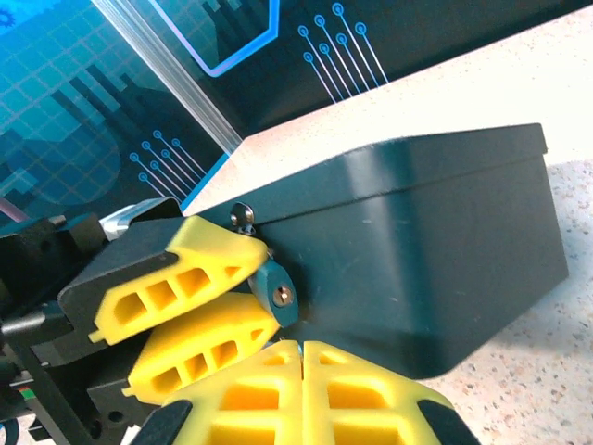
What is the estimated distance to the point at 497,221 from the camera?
11.4 cm

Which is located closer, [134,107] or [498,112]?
[498,112]

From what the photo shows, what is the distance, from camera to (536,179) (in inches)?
5.21

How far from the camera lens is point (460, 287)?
0.100 metres

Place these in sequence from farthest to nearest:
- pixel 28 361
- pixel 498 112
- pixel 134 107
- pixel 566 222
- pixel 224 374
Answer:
pixel 134 107 → pixel 498 112 → pixel 566 222 → pixel 28 361 → pixel 224 374

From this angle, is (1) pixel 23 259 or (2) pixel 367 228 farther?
(1) pixel 23 259

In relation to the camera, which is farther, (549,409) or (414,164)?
(549,409)

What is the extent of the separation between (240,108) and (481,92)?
1.771ft

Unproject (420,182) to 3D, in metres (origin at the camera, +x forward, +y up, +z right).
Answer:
(0.095, 0.011, 0.032)

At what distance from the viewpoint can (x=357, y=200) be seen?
0.319 feet

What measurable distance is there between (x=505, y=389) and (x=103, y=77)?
812 millimetres

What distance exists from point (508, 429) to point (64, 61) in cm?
83.1

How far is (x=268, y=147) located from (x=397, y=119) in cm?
29.2

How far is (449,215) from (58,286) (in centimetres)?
14.2

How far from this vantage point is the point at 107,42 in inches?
28.12

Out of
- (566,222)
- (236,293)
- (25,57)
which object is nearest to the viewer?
(236,293)

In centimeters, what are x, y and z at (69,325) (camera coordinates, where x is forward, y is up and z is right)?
(11.7, -3.2, -7.4)

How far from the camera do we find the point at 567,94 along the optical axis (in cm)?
30.4

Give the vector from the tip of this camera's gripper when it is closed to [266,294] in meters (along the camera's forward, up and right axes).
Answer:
(0.038, 0.010, -0.013)

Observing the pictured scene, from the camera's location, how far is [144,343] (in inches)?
5.40

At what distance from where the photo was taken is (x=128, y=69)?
740 mm

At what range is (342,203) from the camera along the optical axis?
0.101 meters

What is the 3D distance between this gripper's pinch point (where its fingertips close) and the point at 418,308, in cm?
3.3

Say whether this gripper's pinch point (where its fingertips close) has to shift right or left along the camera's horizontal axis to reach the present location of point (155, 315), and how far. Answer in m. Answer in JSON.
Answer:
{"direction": "left", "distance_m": 0.050}

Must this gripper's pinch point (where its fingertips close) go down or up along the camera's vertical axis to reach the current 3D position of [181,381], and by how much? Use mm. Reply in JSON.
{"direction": "down", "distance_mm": 24}

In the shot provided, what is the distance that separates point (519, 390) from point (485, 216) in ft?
0.392

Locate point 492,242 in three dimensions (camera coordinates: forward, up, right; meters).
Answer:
(0.112, -0.005, 0.060)
